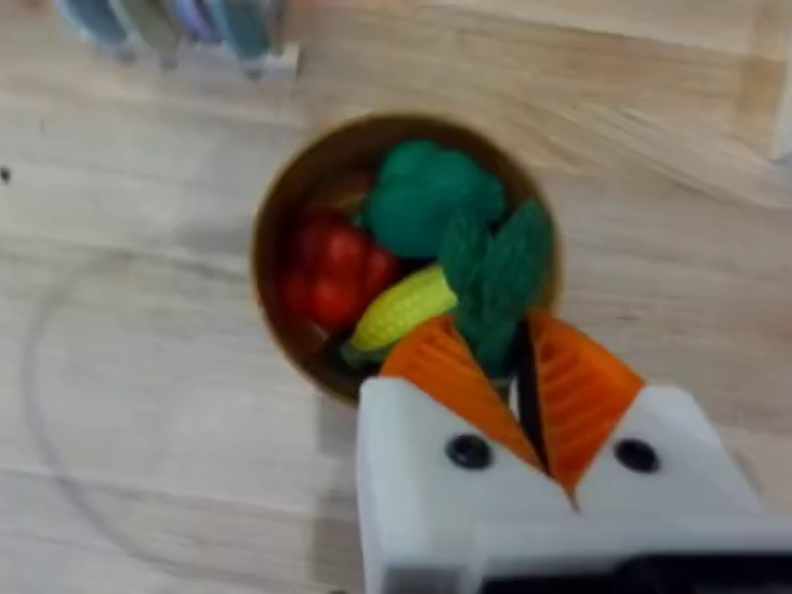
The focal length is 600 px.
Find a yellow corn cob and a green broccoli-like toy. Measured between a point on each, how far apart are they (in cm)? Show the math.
Yellow corn cob: at (418, 299), depth: about 27.8 cm
Green broccoli-like toy: at (433, 183), depth: about 25.6 cm
Offset in the image plane: about 4.9 cm
Depth offset = 27.8 - 25.6 = 2.2 cm
Distance = sqrt(offset in the image plane^2 + depth offset^2) = sqrt(4.9^2 + 2.2^2) = 5.4 cm
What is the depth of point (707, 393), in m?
0.367
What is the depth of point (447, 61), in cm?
37.1
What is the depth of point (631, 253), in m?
0.368
